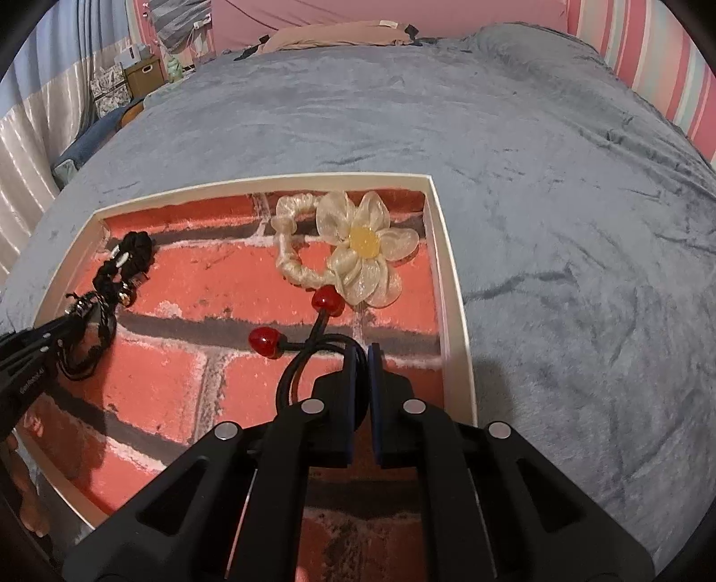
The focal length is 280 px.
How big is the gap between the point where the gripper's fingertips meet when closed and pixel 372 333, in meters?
0.018

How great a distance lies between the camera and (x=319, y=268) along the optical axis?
0.540 feet

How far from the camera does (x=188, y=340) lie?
5.56 inches

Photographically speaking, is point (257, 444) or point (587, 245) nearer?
point (257, 444)

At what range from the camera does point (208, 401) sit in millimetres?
121

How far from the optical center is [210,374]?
0.130 m

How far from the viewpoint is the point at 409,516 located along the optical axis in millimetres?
89

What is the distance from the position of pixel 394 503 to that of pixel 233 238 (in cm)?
19.2

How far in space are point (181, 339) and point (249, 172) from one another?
170 millimetres

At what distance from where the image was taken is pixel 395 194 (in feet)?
0.575

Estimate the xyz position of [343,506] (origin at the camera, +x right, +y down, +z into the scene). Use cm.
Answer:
(-0.7, 9.8, 9.3)

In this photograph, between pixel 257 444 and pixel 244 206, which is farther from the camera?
pixel 244 206

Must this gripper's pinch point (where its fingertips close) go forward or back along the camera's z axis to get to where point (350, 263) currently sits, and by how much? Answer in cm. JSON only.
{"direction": "forward", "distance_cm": 1.9}

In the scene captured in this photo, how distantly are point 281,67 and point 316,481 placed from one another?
81.5 cm

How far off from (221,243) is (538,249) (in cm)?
23.5

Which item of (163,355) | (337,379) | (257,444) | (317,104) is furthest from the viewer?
(317,104)

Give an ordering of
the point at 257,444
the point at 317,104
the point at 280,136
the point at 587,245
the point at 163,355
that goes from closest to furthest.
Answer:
the point at 257,444 < the point at 163,355 < the point at 587,245 < the point at 280,136 < the point at 317,104

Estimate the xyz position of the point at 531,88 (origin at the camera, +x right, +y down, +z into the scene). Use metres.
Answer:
(0.457, -0.518, 0.480)

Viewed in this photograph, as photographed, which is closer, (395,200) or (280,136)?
(395,200)

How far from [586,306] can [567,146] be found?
0.307m

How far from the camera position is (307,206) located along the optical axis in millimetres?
164

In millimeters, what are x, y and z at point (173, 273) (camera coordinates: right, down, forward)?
(-136, -9, 170)

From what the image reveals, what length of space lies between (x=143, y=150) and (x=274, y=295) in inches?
17.17

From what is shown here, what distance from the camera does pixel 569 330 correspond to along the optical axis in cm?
13.7

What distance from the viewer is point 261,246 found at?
0.180m

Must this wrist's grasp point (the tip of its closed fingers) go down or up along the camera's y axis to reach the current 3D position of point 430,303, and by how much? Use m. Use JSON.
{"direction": "up", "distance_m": 0.026}

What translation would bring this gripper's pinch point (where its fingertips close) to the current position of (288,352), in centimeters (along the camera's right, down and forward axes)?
(-3.7, -0.2, 0.8)
